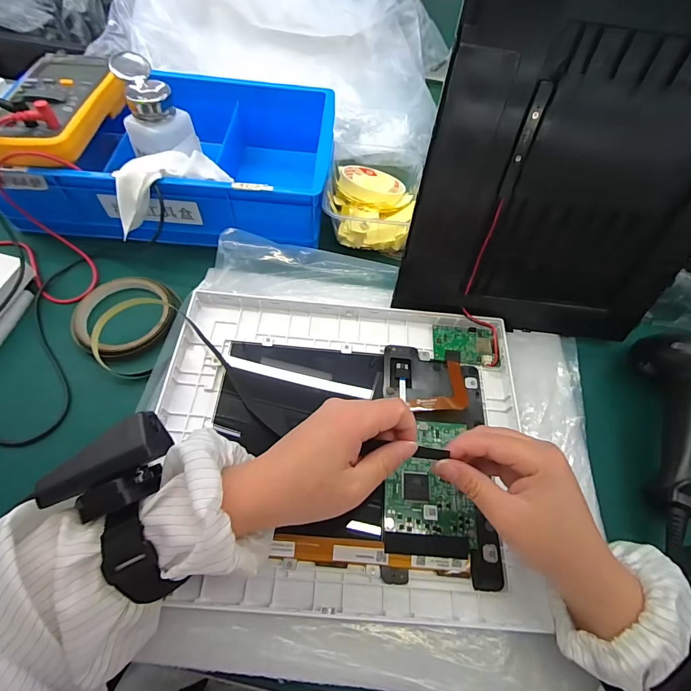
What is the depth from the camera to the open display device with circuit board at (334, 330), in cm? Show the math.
Edge pixels: (147, 405), (517, 405)
True span across the view ~ 31.2 cm
Span in the image = 517 - 147 = 370 px
Focal length ~ 390 px
Distance = focal length * true span / span in the image = 390 * 31.2 / 370 = 32.9 cm
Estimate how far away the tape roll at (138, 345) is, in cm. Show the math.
Edge pixels: (152, 280), (110, 374)
True span across the view ~ 10.0 cm
Span in the image = sqrt((152 - 110)**2 + (374 - 280)**2) = 103 px
Distance = focal length * true span / span in the image = 390 * 10.0 / 103 = 37.9 cm
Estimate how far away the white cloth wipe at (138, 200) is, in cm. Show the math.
Edge pixels: (123, 236), (233, 179)
True span across the view ~ 12.1 cm
Span in the image = sqrt((233 - 123)**2 + (236 - 179)**2) = 124 px
Distance = focal length * true span / span in the image = 390 * 12.1 / 124 = 38.1 cm
